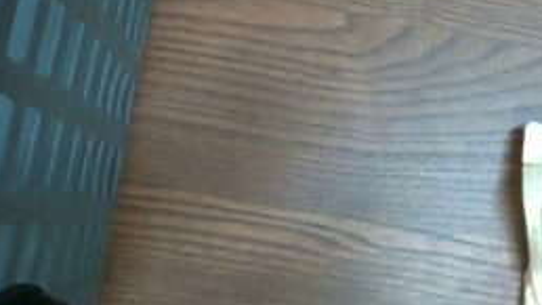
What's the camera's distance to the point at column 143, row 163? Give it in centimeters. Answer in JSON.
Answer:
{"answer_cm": 41.1}
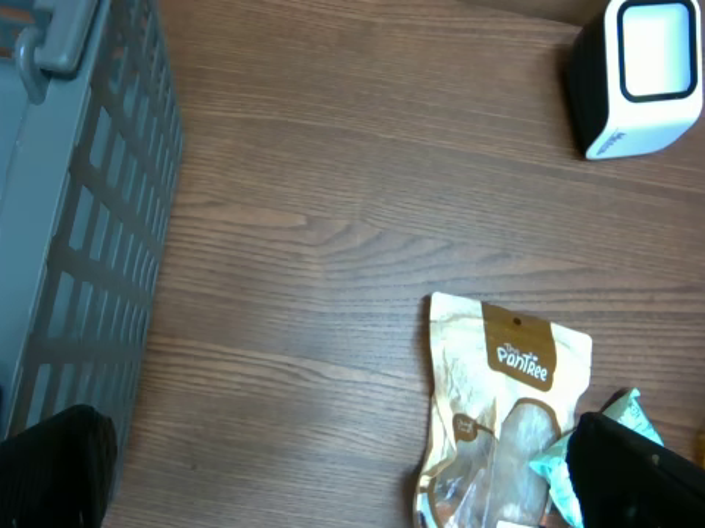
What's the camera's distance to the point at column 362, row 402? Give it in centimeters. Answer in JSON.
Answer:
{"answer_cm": 39.3}
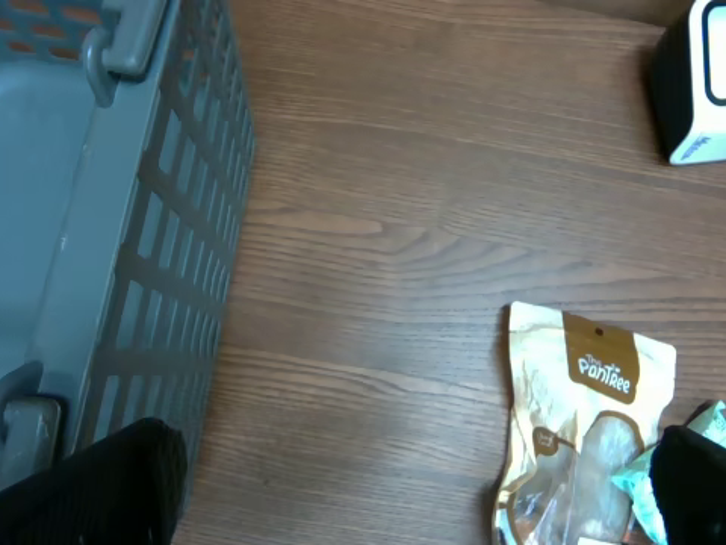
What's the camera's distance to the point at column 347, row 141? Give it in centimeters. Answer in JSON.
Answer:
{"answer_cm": 43.6}
